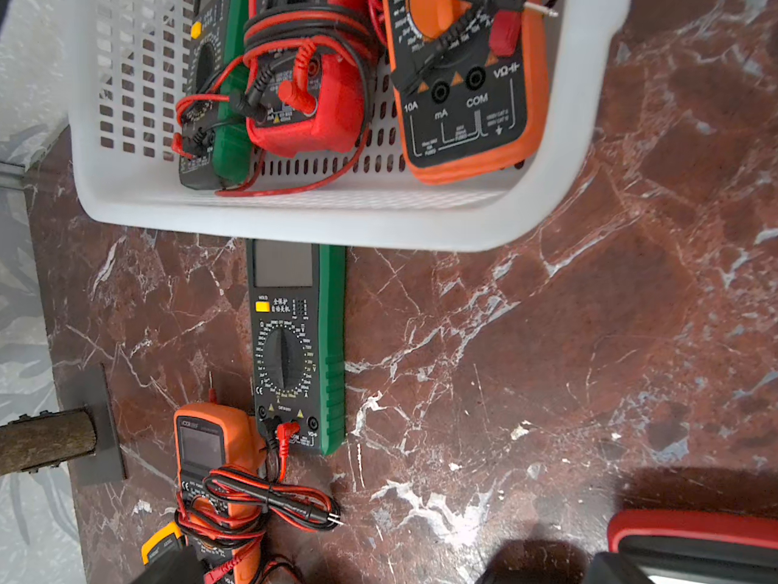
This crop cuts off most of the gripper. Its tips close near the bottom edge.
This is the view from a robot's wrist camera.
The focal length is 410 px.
(1) What left-right shift would put the TCP in line with the orange multimeter at column 218, row 439? Reply in plain English.
Solution: Approximately 14.4 centimetres left.
(2) Give the along-axis distance from the fingertip plane to the orange multimeter at column 218, row 439. Reply in plain English.
Solution: Something like 20.6 centimetres.
